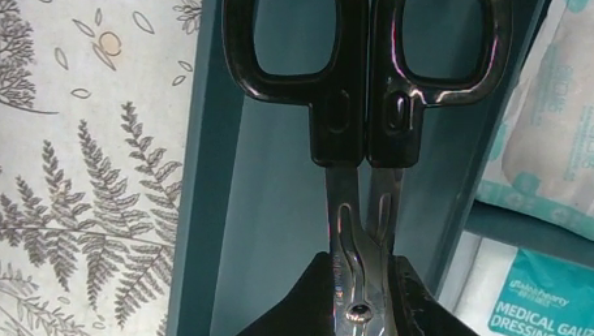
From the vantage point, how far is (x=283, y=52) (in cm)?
16.9

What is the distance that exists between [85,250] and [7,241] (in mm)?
34

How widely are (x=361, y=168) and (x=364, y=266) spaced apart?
0.026 meters

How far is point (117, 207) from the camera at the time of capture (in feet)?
0.687

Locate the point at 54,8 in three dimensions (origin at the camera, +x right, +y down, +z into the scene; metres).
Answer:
(-0.076, -0.050, 0.190)

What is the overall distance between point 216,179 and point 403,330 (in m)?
0.099

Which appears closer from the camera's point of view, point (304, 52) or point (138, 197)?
point (304, 52)

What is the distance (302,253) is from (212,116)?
58mm

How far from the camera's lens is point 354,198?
0.137 m

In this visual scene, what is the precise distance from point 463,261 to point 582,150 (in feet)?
0.161

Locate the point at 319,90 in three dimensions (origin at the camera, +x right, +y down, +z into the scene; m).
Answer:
(0.005, -0.017, 0.126)

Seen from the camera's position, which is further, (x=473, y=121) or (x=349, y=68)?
(x=473, y=121)

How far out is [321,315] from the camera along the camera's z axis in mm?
100

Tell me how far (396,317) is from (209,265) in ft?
0.353

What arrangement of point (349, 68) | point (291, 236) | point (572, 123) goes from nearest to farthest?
point (349, 68) < point (572, 123) < point (291, 236)

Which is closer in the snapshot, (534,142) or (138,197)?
(534,142)

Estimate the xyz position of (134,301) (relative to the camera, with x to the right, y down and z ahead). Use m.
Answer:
(-0.062, 0.052, 0.223)

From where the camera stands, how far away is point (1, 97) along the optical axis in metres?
0.208

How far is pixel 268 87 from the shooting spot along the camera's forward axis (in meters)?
0.127

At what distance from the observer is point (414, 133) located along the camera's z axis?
0.126m

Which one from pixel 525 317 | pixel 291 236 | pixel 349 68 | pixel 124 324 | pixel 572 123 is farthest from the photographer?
pixel 124 324

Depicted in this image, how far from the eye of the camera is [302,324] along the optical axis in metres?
0.094

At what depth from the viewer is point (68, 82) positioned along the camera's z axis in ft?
0.649
